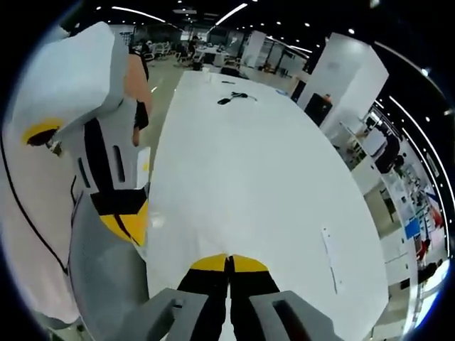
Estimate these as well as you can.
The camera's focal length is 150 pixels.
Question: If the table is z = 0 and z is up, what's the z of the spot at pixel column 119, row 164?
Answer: It's 30.4 centimetres up.

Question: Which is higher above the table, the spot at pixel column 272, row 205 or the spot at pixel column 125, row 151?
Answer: It's the spot at pixel column 125, row 151.

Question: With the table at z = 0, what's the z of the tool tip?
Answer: I'd estimate 25.0 centimetres.

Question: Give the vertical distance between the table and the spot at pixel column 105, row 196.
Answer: It's 27.8 centimetres up.

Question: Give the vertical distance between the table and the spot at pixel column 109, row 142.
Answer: It's 31.8 centimetres up.

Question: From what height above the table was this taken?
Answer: The camera is at 37.9 centimetres.

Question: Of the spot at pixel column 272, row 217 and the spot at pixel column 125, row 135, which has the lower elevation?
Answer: It's the spot at pixel column 272, row 217.

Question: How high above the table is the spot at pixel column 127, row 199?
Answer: Its height is 27.9 centimetres.

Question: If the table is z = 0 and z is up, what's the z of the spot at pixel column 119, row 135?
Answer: It's 32.3 centimetres up.

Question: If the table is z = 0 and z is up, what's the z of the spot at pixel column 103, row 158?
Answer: Its height is 30.7 centimetres.

